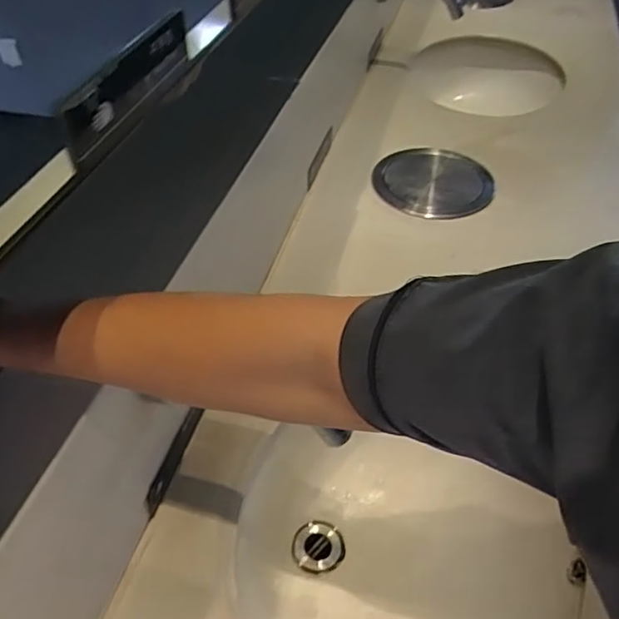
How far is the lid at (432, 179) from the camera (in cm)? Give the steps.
Opposite edges: (371, 176), (494, 192)
True size ≈ 20.8 cm
Size in pixels = √((494 - 371)² + (192 - 176)²) = 124 px
Focal length ≈ 600 px
Distance = focal length × true size / size in pixels = 600 × 20.8 / 124 = 100.6 cm
